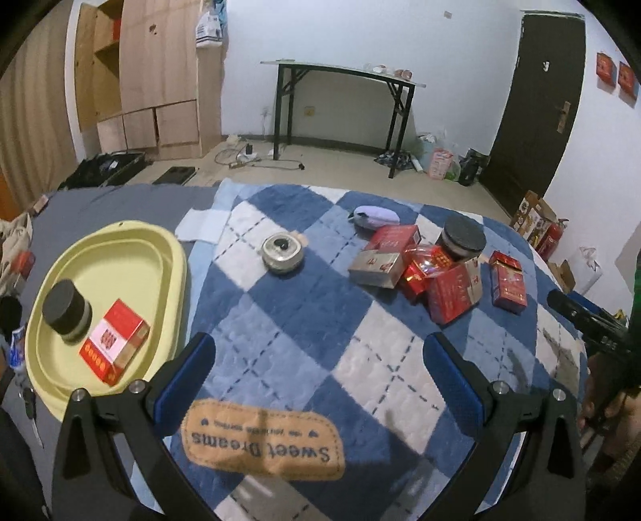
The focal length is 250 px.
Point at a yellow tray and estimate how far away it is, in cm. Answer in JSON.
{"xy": [132, 245], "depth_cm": 27.3}
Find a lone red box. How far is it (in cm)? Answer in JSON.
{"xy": [508, 287], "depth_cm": 27.3}
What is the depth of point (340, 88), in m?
1.61
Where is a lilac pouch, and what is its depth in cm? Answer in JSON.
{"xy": [377, 217], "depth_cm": 31.8}
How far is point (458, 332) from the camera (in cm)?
25.3
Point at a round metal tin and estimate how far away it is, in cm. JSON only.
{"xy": [281, 251], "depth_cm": 27.9}
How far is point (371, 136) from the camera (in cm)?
192.4
